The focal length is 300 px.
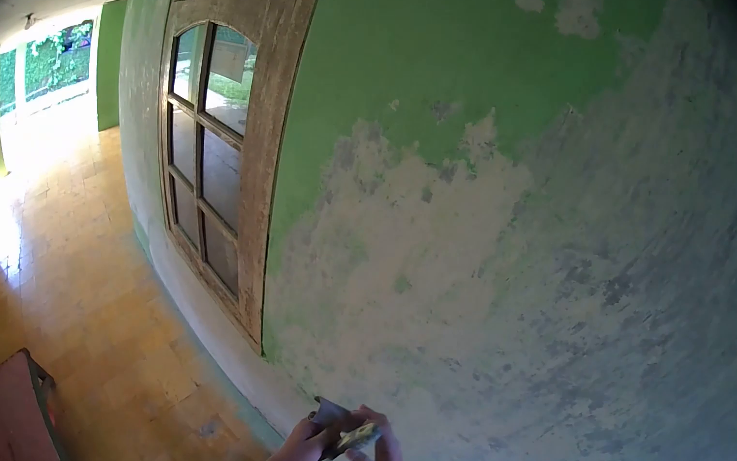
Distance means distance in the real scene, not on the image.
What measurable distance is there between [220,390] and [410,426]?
4.805 ft

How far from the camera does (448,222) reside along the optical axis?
0.36 meters

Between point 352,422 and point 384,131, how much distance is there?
16.50 inches

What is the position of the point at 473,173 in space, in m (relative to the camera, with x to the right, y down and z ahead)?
(0.118, -0.066, 0.320)

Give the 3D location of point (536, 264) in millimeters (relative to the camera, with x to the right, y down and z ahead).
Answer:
(195, 34, 304)

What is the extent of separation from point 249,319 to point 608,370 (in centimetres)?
95.6

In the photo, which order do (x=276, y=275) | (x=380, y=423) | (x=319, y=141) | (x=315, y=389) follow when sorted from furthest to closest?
(x=315, y=389) > (x=276, y=275) > (x=319, y=141) > (x=380, y=423)

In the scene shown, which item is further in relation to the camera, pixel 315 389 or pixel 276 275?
pixel 315 389

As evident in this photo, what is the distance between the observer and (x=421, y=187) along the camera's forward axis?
1.202ft

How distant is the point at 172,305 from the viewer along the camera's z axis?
5.972 feet

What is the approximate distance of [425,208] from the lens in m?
0.37

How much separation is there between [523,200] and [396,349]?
0.34 metres

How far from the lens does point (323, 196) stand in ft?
1.57

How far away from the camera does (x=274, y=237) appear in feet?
2.01

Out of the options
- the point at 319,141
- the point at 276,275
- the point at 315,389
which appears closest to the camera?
the point at 319,141

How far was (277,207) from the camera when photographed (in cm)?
57.0

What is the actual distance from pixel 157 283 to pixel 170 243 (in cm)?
101.7

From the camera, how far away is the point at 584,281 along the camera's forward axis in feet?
0.88

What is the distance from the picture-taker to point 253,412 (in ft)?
4.66

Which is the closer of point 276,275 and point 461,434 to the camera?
point 461,434

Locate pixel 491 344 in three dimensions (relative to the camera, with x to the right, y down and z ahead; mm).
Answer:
(175, 155, 369)

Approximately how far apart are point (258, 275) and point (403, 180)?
0.51m
